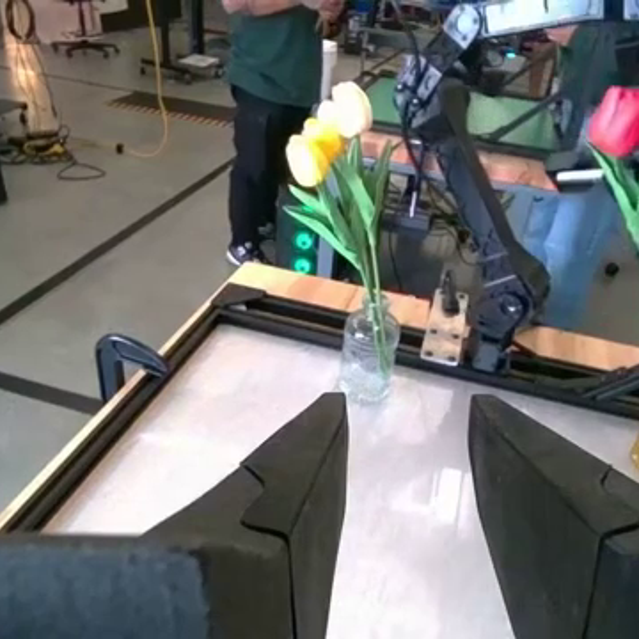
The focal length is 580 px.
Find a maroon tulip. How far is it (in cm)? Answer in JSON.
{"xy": [616, 130], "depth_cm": 47.4}
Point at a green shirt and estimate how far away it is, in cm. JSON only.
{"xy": [277, 45], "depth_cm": 185.0}
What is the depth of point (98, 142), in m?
4.09
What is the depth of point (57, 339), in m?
2.17
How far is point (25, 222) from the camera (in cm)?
295.5
